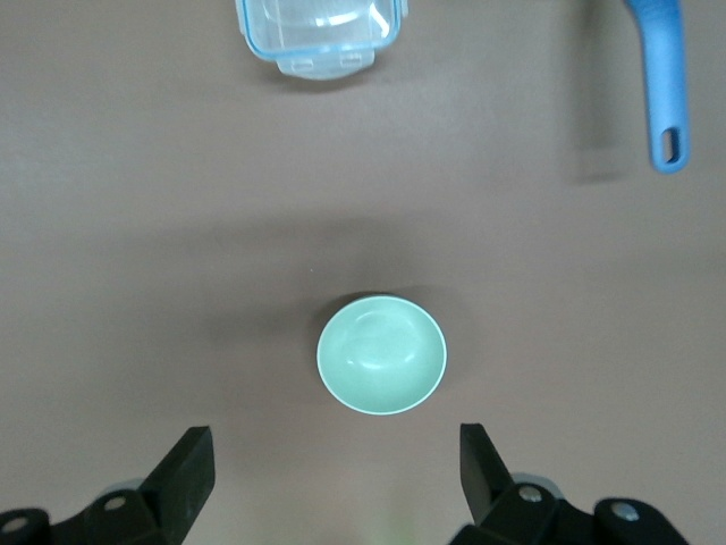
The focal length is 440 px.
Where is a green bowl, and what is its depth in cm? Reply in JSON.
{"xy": [381, 349], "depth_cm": 50.2}
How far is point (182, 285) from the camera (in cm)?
48.9
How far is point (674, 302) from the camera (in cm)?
49.1
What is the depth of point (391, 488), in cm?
55.9
